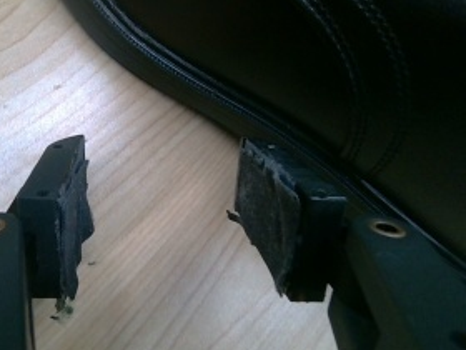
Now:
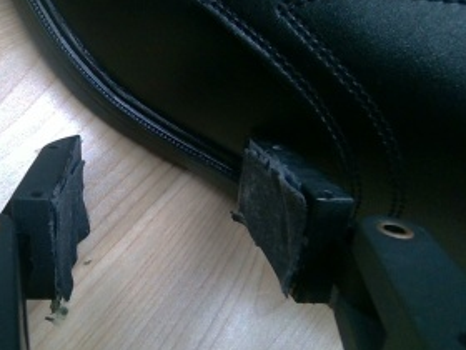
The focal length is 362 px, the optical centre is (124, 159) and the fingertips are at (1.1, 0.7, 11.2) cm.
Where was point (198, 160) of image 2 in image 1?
[210, 100]
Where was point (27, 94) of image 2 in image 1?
[46, 35]
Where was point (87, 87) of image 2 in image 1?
[105, 28]
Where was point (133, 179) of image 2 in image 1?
[145, 120]
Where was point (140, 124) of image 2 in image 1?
[155, 64]
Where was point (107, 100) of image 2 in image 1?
[125, 40]
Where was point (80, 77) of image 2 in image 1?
[99, 18]
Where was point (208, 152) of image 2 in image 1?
[226, 94]
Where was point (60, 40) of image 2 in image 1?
out of view
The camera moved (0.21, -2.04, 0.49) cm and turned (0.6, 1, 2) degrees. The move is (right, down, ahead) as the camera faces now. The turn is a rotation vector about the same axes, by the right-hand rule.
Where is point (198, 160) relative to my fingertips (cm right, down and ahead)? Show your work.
Match in image 1: (210, 100)
Lens distortion: small
With the camera's turn undone = (210, 100) rotated by (-0.6, -1, -2) degrees = (201, 101)
Disparity in y = 101 - 160 = -59 px
Pixels from centre = 101 - 159 = -58 px
Depth = (focal length * move down - pixels from centre * move ahead) / disparity = (362 * (-2.04) - (-58) * 0.49) / (-59) = (-738.48 - (-28.42)) / (-59) = -710.06 / (-59) = 12.0 cm
Right of the camera = (x - centre x) * depth / focal length = (198 - 124) * 12.0 / 362 = 2.5 cm
Down from the camera = (y - centre y) * depth / focal length = (160 - 159) * 12.0 / 362 = 0.0 cm
Offset = (right, down, depth) - fingertips = (2.5, 0.0, 12.0) - (1.1, 0.7, 11.2) = (1.4, -0.7, 0.8) cm
Would closing now pinch that exact spot? maybe
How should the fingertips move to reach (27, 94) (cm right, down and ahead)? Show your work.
Match in image 1: (46, 35)
Lens distortion: small
With the camera's turn undone = (46, 35) rotated by (-0.6, -1, -2) degrees = (35, 42)
Disparity in y = 42 - 94 = -52 px
Pixels from centre = 42 - 159 = -117 px
Depth = (focal length * move down - pixels from centre * move ahead) / disparity = (362 * (-2.04) - (-117) * 0.49) / (-52) = (-738.48 - (-57.33)) / (-52) = -681.15 / (-52) = 13.1 cm
Right of the camera = (x - centre x) * depth / focal length = (27 - 124) * 13.1 / 362 = -3.5 cm
Down from the camera = (y - centre y) * depth / focal length = (94 - 159) * 13.1 / 362 = -2.4 cm
Offset = (right, down, depth) - fingertips = (-3.5, -2.4, 13.1) - (1.1, 0.7, 11.2) = (-4.6, -3.1, 1.9) cm
Would closing now pinch that exact spot? no
